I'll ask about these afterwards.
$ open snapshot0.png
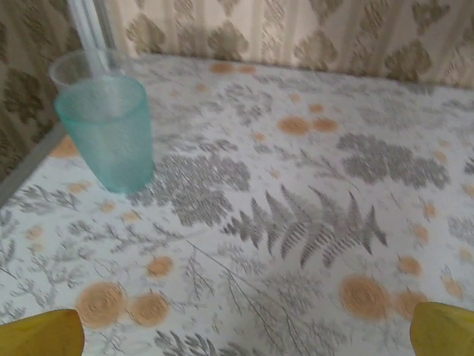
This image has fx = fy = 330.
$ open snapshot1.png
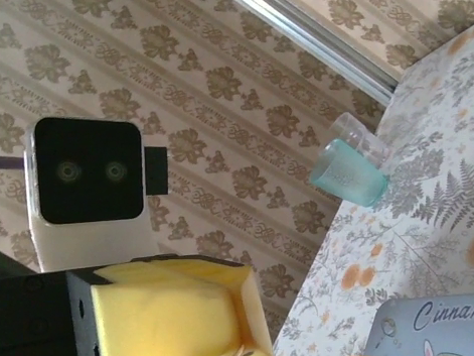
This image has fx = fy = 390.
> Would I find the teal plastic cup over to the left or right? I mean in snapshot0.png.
left
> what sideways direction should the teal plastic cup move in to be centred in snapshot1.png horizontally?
left
